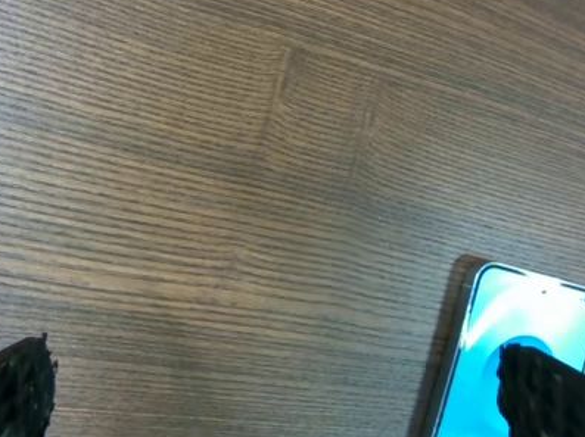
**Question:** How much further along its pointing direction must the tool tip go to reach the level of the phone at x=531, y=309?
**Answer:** 8.9 cm.

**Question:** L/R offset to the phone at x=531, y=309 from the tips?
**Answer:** Right 10.4 cm.

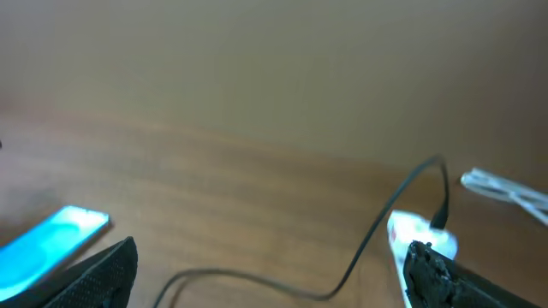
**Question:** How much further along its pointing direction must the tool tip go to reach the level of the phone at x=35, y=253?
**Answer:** 14.7 cm.

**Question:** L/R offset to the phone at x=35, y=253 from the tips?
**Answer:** Left 25.0 cm.

